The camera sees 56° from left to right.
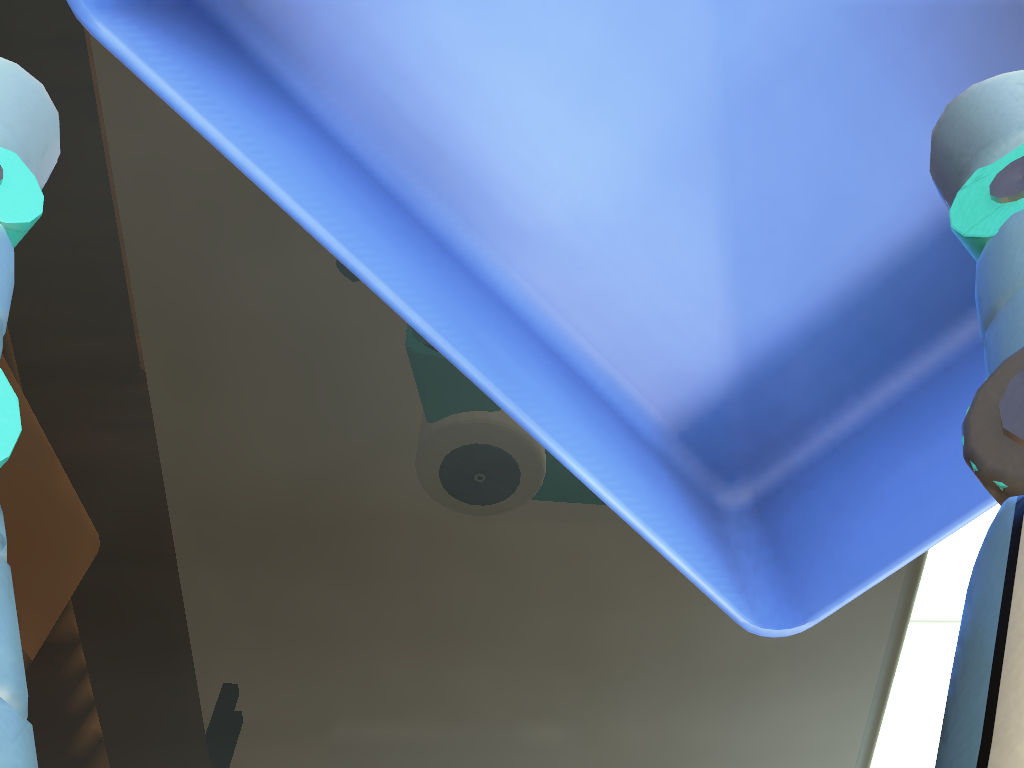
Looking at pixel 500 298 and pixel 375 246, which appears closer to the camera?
pixel 375 246

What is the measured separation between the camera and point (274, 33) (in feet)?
0.686

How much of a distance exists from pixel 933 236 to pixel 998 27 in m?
0.048

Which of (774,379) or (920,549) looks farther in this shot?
(774,379)

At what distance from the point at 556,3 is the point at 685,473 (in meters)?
0.122

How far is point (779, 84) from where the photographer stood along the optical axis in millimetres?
215

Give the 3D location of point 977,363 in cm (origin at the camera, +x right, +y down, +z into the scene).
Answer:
(11.3, -0.5, 23.5)

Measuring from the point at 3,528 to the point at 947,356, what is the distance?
231 millimetres

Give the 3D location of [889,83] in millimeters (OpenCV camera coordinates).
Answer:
(84, -67, 216)

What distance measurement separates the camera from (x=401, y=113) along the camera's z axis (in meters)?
0.217

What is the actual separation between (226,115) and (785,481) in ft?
0.546

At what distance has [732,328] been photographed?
0.242m

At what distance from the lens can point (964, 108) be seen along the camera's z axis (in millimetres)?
95

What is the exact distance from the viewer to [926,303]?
0.787 ft

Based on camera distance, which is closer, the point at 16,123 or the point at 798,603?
the point at 16,123

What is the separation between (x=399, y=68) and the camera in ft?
0.698

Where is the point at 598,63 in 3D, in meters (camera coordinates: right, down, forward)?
(0.019, -0.070, 0.213)

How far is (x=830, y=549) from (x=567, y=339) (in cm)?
8.0

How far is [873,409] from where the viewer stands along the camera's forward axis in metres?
0.250

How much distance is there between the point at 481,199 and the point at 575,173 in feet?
0.074

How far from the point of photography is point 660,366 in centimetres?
24.7

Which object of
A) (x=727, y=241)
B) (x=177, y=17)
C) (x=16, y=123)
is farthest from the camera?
(x=727, y=241)

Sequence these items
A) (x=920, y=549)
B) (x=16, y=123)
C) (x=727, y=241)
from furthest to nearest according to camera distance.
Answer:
(x=727, y=241)
(x=920, y=549)
(x=16, y=123)
